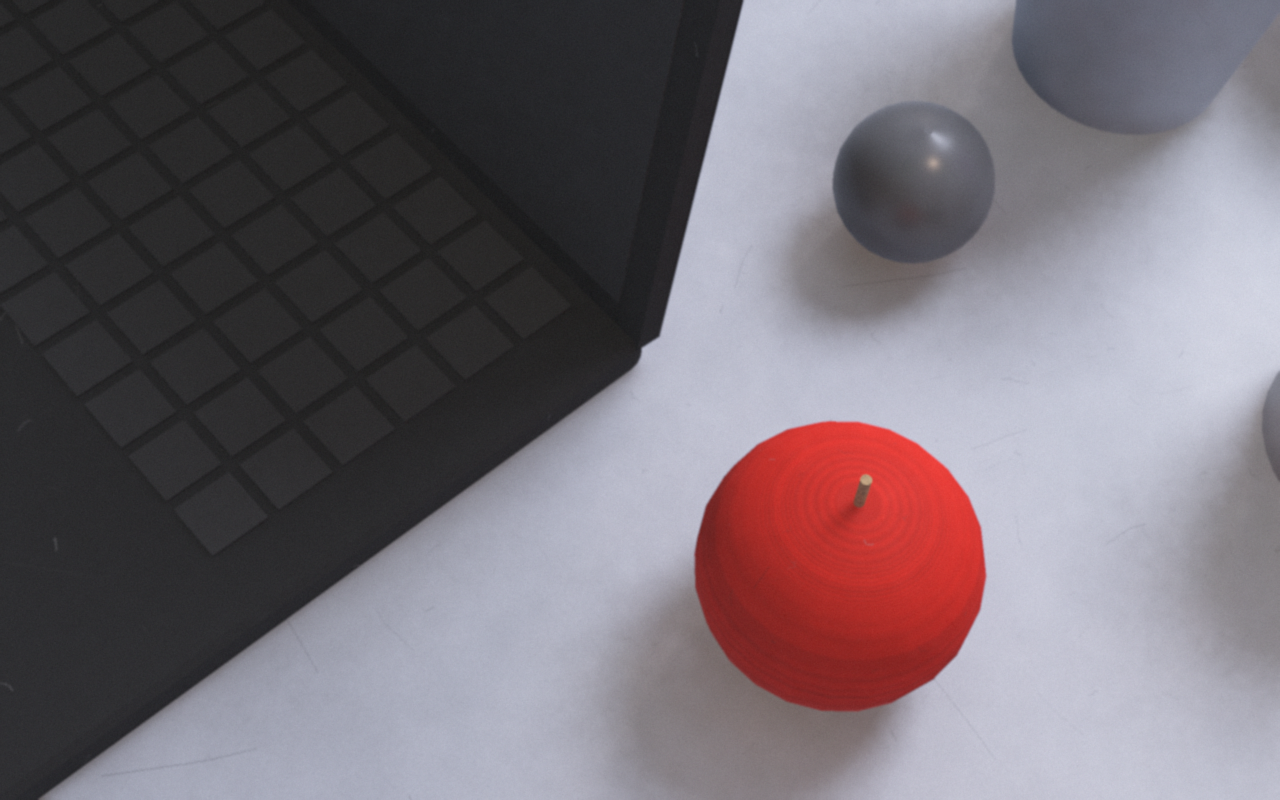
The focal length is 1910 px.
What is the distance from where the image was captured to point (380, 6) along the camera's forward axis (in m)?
0.500

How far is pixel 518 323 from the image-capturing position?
487 mm

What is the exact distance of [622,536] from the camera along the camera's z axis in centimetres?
47.2

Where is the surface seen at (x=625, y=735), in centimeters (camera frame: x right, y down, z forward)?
(-0.3, 7.8, 44.6)

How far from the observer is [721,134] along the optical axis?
1.769 ft

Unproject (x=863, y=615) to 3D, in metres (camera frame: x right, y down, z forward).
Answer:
(0.047, 0.046, 0.406)

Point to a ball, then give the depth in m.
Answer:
(914, 182), 0.486 m

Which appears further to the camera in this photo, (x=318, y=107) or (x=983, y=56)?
(x=983, y=56)

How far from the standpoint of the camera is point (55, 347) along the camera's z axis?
1.563 ft

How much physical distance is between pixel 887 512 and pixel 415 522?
4.80 inches

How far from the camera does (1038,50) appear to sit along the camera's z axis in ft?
1.765

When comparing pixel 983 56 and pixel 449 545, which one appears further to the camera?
pixel 983 56

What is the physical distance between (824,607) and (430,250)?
15.6 centimetres

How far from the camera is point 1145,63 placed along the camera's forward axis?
514 mm

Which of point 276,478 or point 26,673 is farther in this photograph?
point 276,478

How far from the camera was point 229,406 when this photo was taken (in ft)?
1.543

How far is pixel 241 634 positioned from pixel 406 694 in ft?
0.134

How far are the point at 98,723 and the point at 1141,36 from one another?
1.029ft
